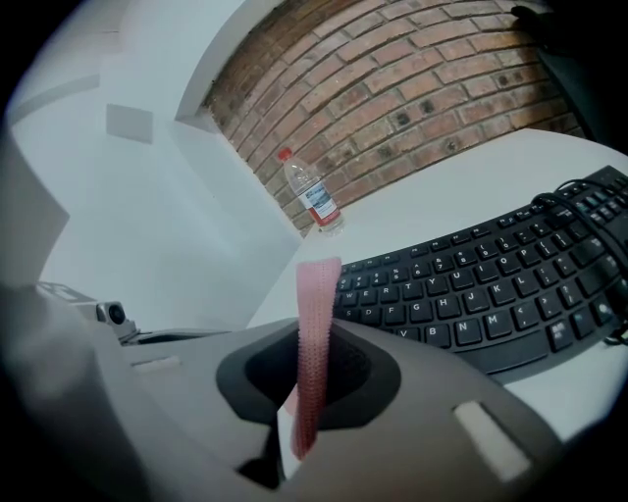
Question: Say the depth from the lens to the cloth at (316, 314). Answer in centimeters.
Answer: The z-distance from the camera to the cloth at (316, 314) is 8.2 cm.

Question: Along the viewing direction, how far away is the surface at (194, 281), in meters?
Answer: From the viewpoint of this photo, the surface at (194, 281) is 0.359 m away.

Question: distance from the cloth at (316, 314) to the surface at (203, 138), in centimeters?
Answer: The distance separating the cloth at (316, 314) and the surface at (203, 138) is roughly 70.2 cm.

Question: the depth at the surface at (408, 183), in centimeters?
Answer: Looking through the camera, the surface at (408, 183) is about 32.8 cm away.

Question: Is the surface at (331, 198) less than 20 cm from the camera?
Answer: No

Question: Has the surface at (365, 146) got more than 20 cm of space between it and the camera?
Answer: Yes

